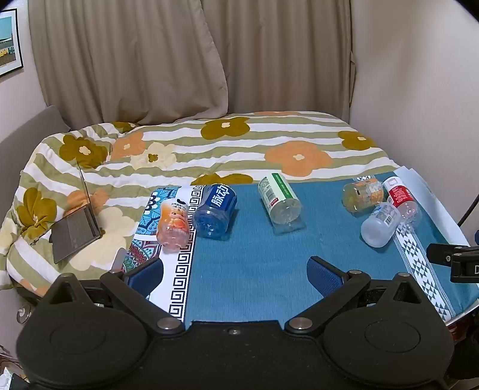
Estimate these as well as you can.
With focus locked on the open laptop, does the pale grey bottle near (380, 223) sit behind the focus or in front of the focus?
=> In front of the focus.
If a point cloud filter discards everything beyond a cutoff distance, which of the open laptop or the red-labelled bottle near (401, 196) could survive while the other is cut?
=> The red-labelled bottle.
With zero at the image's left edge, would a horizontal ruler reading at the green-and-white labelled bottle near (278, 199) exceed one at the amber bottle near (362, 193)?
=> No.
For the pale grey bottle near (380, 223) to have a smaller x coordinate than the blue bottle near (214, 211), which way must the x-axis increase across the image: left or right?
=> Left.
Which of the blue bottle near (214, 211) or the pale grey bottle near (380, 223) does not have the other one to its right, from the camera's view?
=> The pale grey bottle.
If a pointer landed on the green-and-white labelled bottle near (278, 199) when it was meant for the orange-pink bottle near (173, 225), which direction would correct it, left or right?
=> Left.
